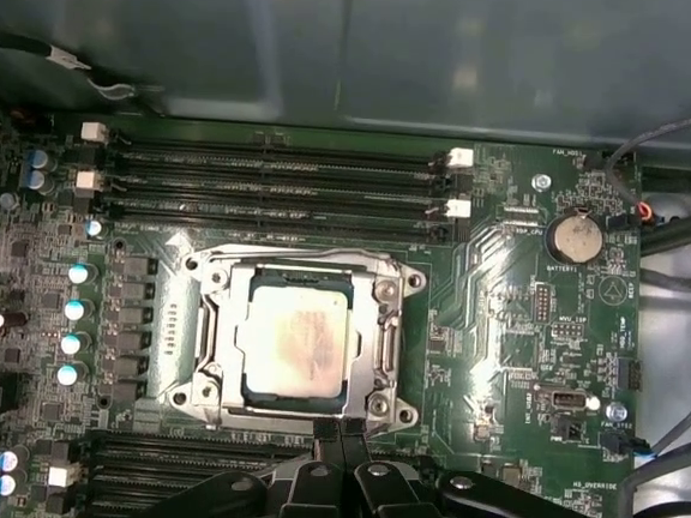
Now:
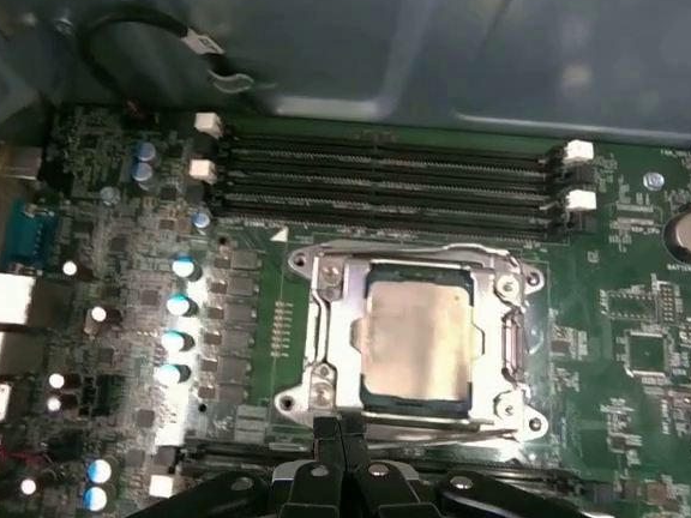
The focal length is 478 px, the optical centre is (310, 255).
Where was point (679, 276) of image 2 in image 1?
[556, 276]
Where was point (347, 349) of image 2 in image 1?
[232, 350]
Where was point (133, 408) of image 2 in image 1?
[41, 402]
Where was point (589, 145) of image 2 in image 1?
[470, 152]
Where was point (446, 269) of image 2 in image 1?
[329, 273]
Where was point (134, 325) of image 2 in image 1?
[39, 327]
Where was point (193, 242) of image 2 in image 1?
[91, 247]
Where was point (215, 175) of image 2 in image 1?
[101, 186]
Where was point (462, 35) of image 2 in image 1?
[317, 57]
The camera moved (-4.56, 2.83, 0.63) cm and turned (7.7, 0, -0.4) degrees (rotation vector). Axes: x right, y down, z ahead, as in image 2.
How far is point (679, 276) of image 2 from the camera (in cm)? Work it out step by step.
Same point in image 1: (556, 276)
Lens distortion: small
With the camera's turn undone = (556, 276) rotated by (-7.7, 0, 0.4) degrees = (559, 343)
Shift in x = 559 - 679 = -120 px
Pixels from centre = 559 - 310 = 249 px
Depth = (focal length * move right - pixels from centre * move ahead) / shift = (478 * (-4.56) - 249 * 0.63) / (-120) = (-2179.68 - 156.87) / (-120) = -2336.55 / (-120) = 19.5 cm
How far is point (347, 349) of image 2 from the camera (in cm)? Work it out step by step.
Same point in image 1: (232, 350)
Lens distortion: small
With the camera's turn undone = (232, 350) rotated by (-7.7, 0, 0.4) degrees = (228, 418)
Shift in x = 228 - 347 = -119 px
Pixels from centre = 228 - 310 = -82 px
Depth = (focal length * move right - pixels from centre * move ahead) / shift = (478 * (-4.56) - (-82) * 0.63) / (-119) = (-2179.68 - (-51.66)) / (-119) = -2128.02 / (-119) = 17.9 cm
